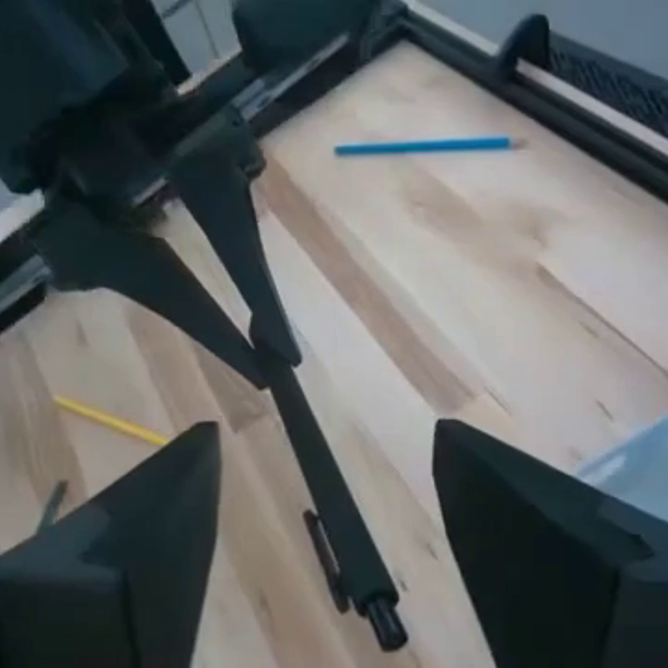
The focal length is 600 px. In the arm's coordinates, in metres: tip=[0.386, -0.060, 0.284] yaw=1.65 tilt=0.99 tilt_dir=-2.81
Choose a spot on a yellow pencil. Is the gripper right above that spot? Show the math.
Yellow pencil: at (115, 423)
Where the gripper would land: (471, 641)
Offset right in the image ≈ -0.264 m
Offset up in the image ≈ 0.178 m
Image right, in the arm's axes = (cos(yaw), sin(yaw)) = (cos(1.65), sin(1.65)) = (-0.079, 0.997)
Image up, in the arm's axes = (-sin(yaw), cos(yaw)) = (-0.997, -0.079)
Move = offset right * image right + offset up * image up = -0.264 * (-0.079, 0.997) + 0.178 * (-0.997, -0.079) = (-0.157, -0.277) m
New position = tip + move = (0.386, -0.060) + (-0.157, -0.277) = (0.229, -0.337) m
Distance to move = sqrt((-0.157)^2 + (-0.277)^2) = 0.318 m
Lined up (within 0.02 m)? 0.318 >= 0.02, so no
